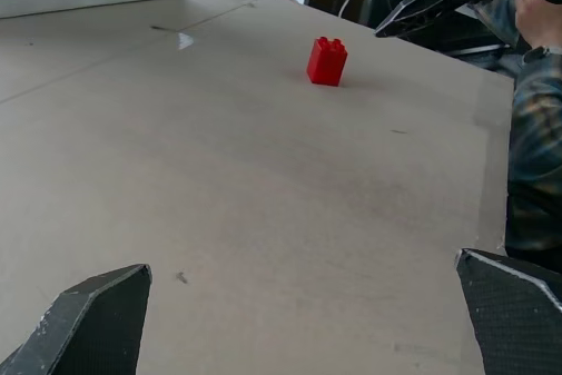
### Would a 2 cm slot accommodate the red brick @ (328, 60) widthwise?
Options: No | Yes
No

